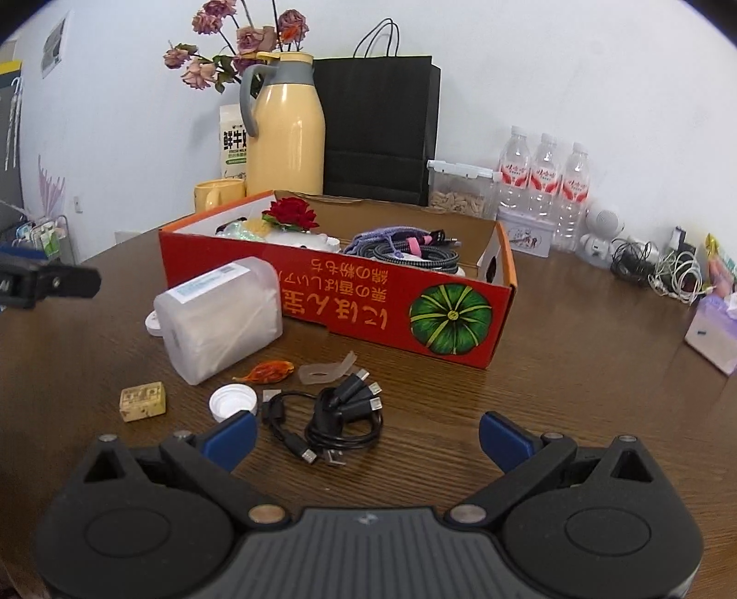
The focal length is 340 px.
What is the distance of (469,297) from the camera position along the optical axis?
0.230m

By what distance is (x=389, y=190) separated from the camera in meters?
0.602

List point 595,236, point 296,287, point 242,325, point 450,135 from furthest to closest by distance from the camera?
point 450,135 > point 595,236 > point 296,287 > point 242,325

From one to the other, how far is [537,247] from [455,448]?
0.479 m

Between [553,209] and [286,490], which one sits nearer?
[286,490]

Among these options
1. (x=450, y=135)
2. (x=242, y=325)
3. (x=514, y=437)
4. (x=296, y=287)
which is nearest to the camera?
(x=514, y=437)

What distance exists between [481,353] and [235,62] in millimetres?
672

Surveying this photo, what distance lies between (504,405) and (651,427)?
141mm

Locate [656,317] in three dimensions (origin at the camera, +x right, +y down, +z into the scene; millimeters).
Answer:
(444, -25, 391)

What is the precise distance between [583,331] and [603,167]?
457 millimetres

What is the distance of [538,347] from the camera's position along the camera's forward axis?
29.3cm

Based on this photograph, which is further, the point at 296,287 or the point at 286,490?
the point at 296,287

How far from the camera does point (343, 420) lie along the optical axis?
0.197 metres

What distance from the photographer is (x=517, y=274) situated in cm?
45.5

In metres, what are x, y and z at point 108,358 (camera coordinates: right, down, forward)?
(-0.221, 0.022, 0.229)

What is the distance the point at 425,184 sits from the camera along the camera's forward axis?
58.9 centimetres

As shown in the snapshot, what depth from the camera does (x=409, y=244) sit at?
0.329 m

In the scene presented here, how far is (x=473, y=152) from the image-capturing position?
614 millimetres

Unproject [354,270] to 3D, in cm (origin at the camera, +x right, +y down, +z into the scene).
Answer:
(-1.0, -4.5, 24.5)

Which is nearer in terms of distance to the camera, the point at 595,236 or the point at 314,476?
the point at 314,476

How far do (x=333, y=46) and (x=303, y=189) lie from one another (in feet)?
1.331

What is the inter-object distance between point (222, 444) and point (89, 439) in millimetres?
151

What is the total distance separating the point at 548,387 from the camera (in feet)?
0.801
